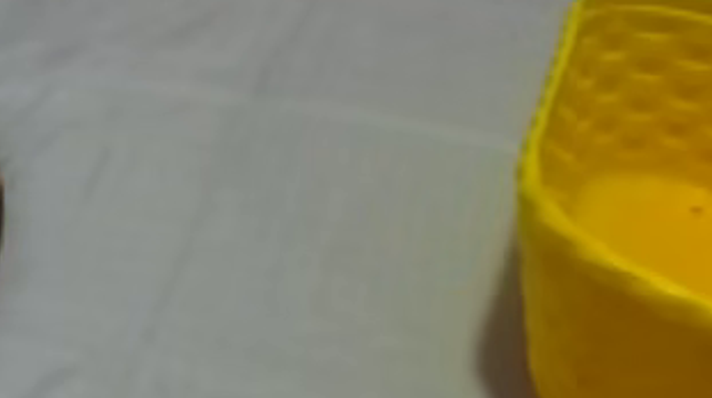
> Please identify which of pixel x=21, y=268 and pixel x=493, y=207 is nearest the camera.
Pixel x=21, y=268
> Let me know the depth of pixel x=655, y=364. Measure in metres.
Approximately 0.253 m
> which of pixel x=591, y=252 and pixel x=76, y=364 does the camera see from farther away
Pixel x=76, y=364
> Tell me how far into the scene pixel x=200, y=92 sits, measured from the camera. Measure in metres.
Approximately 0.467 m
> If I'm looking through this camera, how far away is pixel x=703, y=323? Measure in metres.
Approximately 0.232 m
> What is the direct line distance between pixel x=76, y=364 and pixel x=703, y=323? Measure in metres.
Approximately 0.226 m
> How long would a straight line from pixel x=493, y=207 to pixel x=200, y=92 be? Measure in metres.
Approximately 0.167 m
